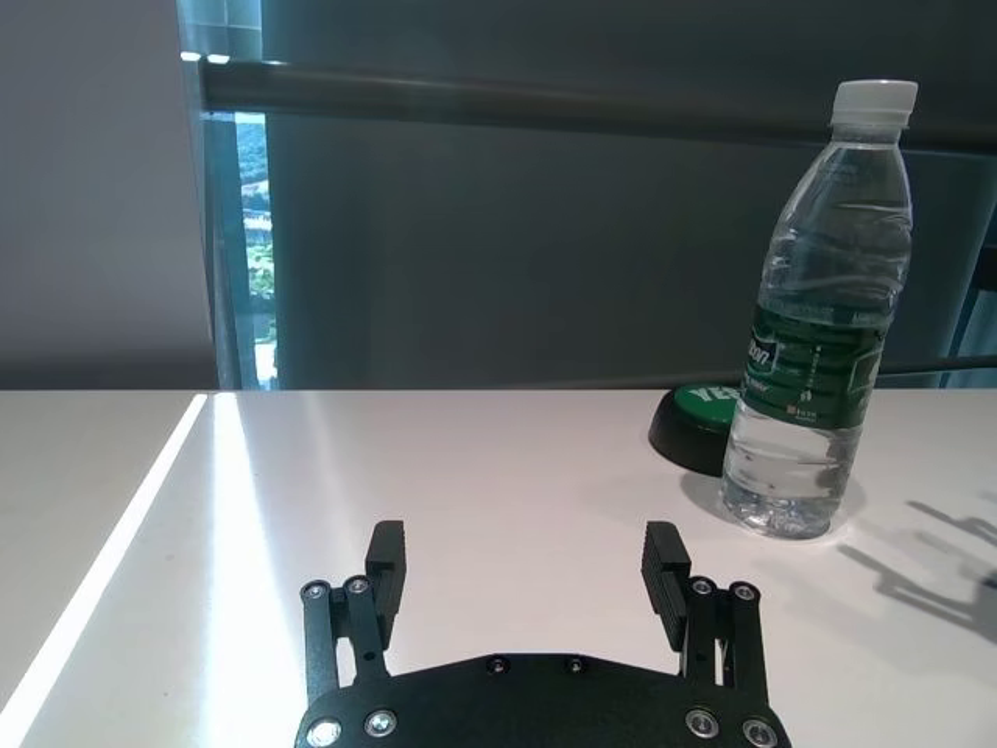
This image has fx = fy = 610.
1. How long is the bottle in actual size? Roughly is fine.
0.22 metres
2. Need depth of the bottle from the camera. Roughly is fine.
0.27 metres
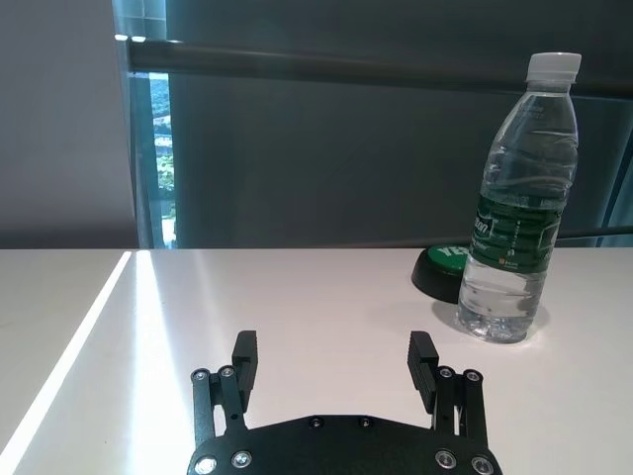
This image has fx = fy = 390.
3. Need depth of the bottle from the camera. Roughly is fine.
0.27 metres
